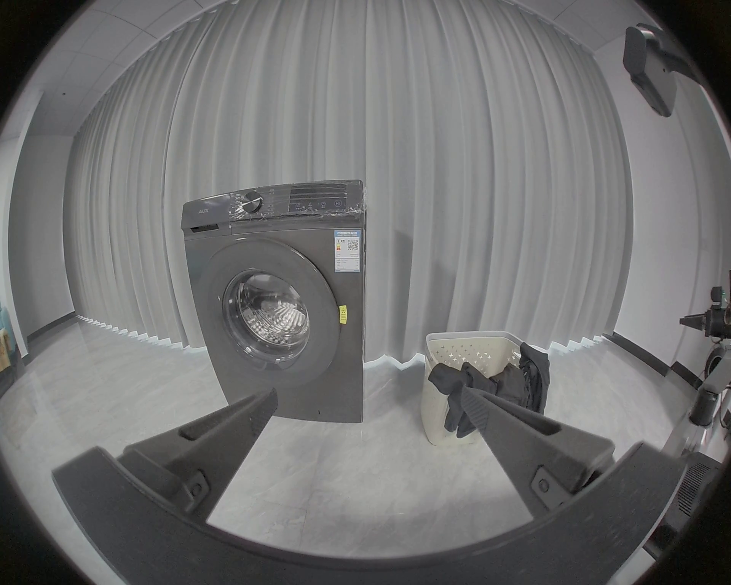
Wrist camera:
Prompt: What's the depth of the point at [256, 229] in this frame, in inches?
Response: It's roughly 19.2 in from the lens.

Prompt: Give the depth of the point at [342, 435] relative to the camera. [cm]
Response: Depth: 64.7 cm.

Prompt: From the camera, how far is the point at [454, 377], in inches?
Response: That's 18.3 in.

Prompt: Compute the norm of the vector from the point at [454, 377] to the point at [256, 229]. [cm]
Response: It comes to 65.6 cm.

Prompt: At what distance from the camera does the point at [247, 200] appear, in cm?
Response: Looks like 45.7 cm.

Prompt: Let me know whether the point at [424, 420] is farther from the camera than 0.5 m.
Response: yes

